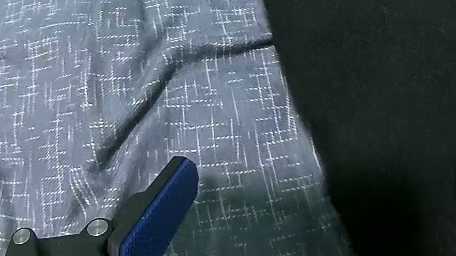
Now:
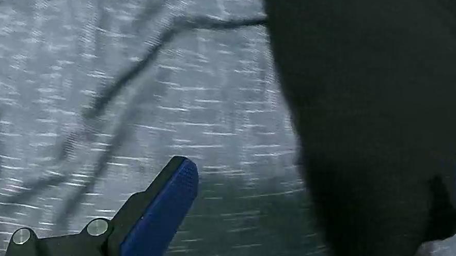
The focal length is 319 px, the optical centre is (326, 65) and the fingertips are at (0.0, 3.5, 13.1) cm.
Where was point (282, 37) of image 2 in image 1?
[294, 53]
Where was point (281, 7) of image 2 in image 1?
[288, 22]
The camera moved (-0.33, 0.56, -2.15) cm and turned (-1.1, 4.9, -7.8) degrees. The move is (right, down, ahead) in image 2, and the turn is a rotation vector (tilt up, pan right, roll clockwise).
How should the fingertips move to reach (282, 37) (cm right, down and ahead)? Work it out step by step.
Same point in image 1: (294, 53)
Lens distortion: small
With the camera's turn undone = (294, 53) rotated by (1.1, -4.9, 7.8) degrees = (269, 41)
Parallax in x = 269 − 282 = -13 px
Pixels from centre = 269 − 326 = -57 px
Depth = (focal length × move right − pixels from centre × move ahead) / parallax = (319 × (-0.33) − (-57) × (-2.15)) / (-13) = (-105.27 − 122.55) / (-13) = -227.82 / (-13) = 17.5 cm
Right of the camera = (x − centre x) × depth / focal length = (282 − 326) × 17.5 / 319 = -2.4 cm
Down from the camera = (y − centre y) × depth / focal length = (37 − 65) × 17.5 / 319 = -1.5 cm
From the fingertips = (right, down, depth) − fingertips = (-2.4, -1.5, 17.5) − (0.0, 3.5, 13.1) = (-2.4, -5.0, 4.4) cm
Between the fingers? no
